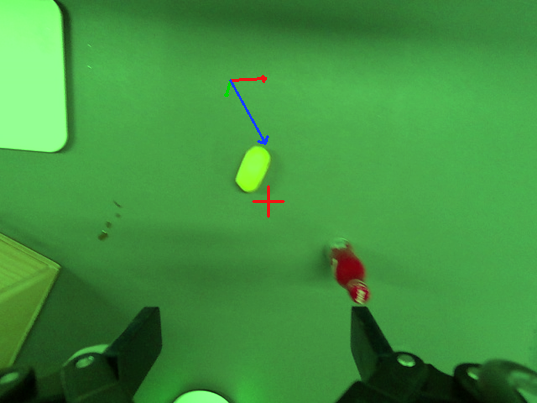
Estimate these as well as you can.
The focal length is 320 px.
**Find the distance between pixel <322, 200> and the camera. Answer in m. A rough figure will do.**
~0.62 m

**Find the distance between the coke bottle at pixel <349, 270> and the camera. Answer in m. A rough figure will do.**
~0.50 m

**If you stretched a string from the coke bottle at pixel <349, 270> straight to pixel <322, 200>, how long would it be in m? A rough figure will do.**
~0.16 m

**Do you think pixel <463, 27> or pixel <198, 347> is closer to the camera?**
pixel <463, 27>

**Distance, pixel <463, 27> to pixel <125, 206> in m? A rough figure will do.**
~0.69 m

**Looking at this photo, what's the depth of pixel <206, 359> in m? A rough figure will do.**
~0.68 m

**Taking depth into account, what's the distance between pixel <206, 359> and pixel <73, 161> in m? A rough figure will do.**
~0.48 m

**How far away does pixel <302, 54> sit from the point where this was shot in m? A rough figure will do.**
~0.57 m

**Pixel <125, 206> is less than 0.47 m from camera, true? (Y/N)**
N

